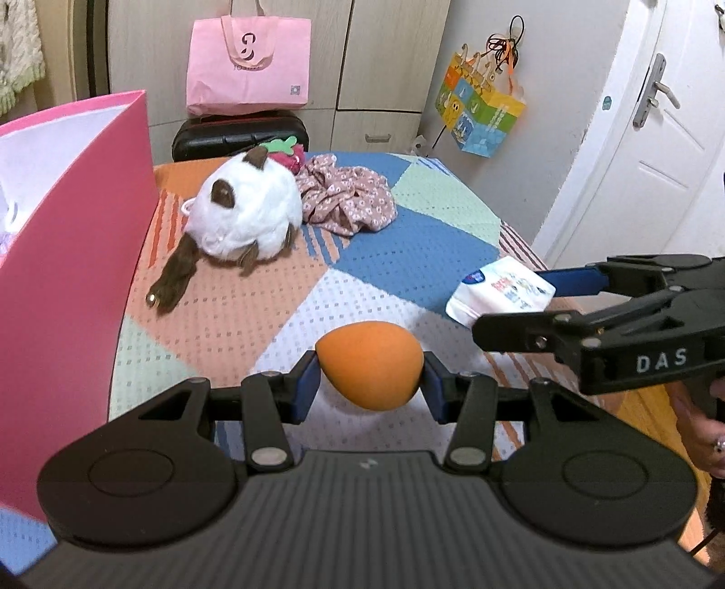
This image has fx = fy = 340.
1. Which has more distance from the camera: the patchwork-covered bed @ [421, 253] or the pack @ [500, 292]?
The patchwork-covered bed.
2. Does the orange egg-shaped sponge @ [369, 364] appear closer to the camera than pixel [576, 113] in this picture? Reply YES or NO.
YES.
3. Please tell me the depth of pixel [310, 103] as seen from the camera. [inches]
36.8 in.
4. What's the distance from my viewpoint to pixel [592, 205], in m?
0.737 m.
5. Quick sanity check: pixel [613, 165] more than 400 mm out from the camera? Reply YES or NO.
YES.
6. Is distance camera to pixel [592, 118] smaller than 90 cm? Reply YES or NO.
YES.
